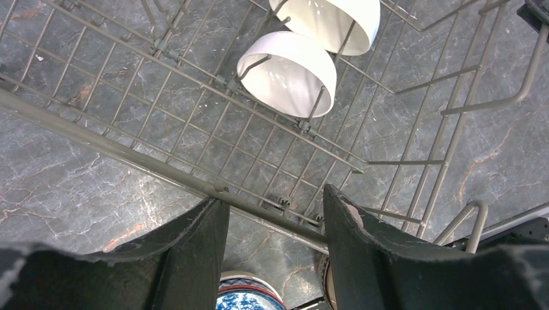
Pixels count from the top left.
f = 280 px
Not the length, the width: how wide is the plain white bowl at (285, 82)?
about 94 mm

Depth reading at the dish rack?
about 339 mm

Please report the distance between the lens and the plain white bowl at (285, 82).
about 324 mm

